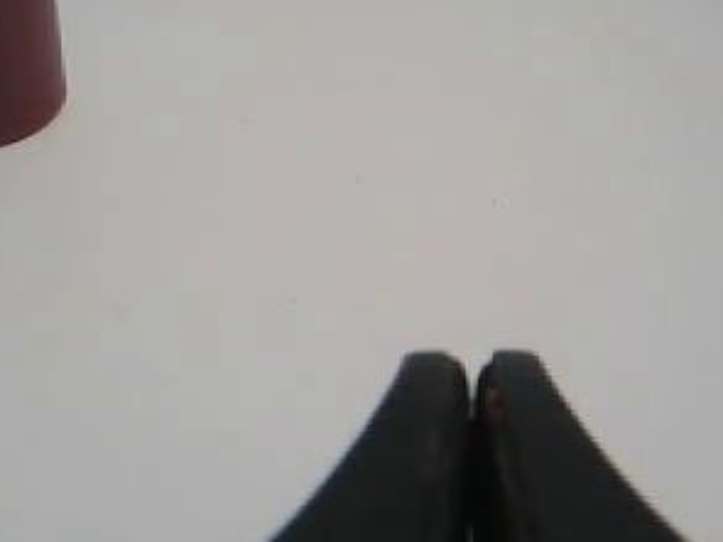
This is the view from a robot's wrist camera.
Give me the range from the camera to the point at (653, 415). 37.7 cm
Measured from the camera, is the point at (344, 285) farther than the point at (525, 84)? no
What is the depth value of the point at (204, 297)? 41.4 cm
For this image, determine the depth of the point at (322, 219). 45.2 cm
